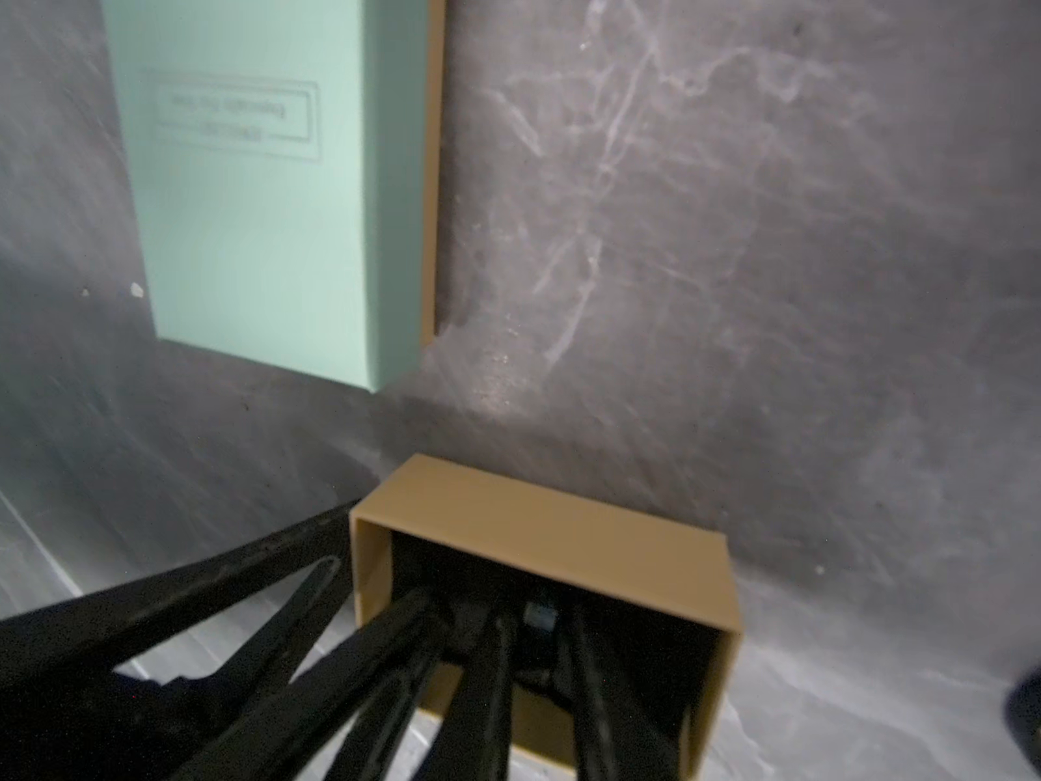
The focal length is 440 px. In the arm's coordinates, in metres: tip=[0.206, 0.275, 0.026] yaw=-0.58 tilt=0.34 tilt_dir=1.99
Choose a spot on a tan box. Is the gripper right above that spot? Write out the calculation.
Tan box: pixel (548, 540)
Spot straight below the gripper: (536, 618)
Gap right in the image: about 0.003 m
Gap up in the image: about 0.021 m
Image right, in the arm's axes = (cos(yaw), sin(yaw)) = (cos(-0.58), sin(-0.58)) = (0.836, -0.548)
Image up, in the arm's axes = (-sin(yaw), cos(yaw)) = (0.548, 0.836)
Move = gap right * image right + gap up * image up = 0.003 * (0.836, -0.548) + 0.021 * (0.548, 0.836) = (0.014, 0.016) m
New position = tip + move = (0.206, 0.275) + (0.014, 0.016) = (0.220, 0.291) m
Distance to move = sqrt(0.014^2 + 0.016^2) = 0.021 m
Lined up (within 0.02 m)? 0.021 >= 0.02, so no
